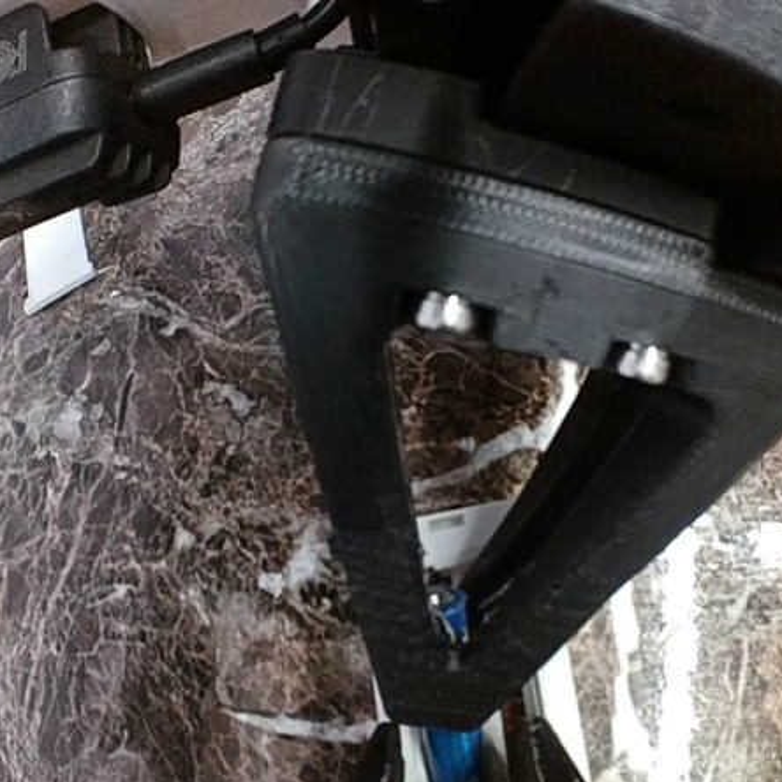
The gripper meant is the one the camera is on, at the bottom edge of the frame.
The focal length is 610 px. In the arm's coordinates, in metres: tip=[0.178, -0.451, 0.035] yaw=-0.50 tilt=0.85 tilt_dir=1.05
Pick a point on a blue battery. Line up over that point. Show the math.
Blue battery: pixel (455, 752)
Where the gripper would land: (465, 745)
Gap right in the picture ~ -0.001 m
Gap up in the picture ~ -0.002 m
Picture right, in the arm's axes = (cos(yaw), sin(yaw)) = (cos(-0.50), sin(-0.50)) = (0.878, -0.479)
Picture up, in the arm's axes = (-sin(yaw), cos(yaw)) = (0.479, 0.878)
Move = gap right * picture right + gap up * picture up = -0.001 * (0.878, -0.479) + (-0.002) * (0.479, 0.878) = (-0.002, -0.001) m
Goal = tip + move = (0.178, -0.451) + (-0.002, -0.001) = (0.176, -0.452) m
Distance to move = sqrt((-0.002)**2 + (-0.001)**2) = 0.002 m
Lined up before moving (within 0.02 m)? 0.002 < 0.02, so yes
